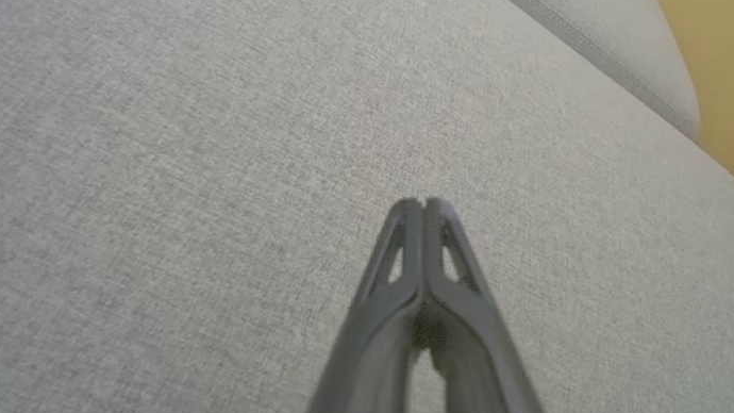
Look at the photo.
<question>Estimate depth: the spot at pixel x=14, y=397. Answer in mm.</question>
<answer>130</answer>
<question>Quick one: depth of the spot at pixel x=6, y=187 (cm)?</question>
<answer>14.7</answer>
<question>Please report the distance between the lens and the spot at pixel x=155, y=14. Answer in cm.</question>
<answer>19.8</answer>
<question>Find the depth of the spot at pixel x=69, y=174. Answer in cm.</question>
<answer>15.6</answer>
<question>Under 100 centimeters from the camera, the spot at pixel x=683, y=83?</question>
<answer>yep</answer>
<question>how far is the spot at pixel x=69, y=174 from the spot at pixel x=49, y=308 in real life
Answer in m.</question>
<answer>0.039</answer>
